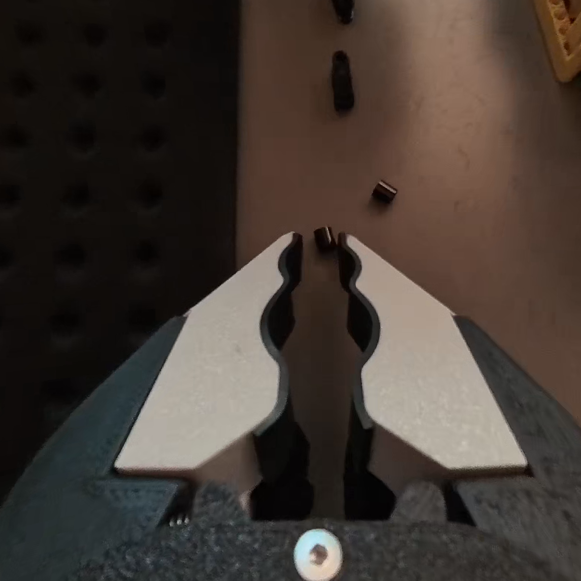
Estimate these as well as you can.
Q: Looking from the camera, how much further away is the small black bushing at (x=324, y=241) than point (x=217, y=369)?
A: 6.8 cm farther.
Q: Q: distance between the small black bushing at (x=324, y=241) and point (x=247, y=360)?
A: 7.8 cm
Q: Camera distance of point (x=523, y=357)?
A: 14.2 cm from the camera.
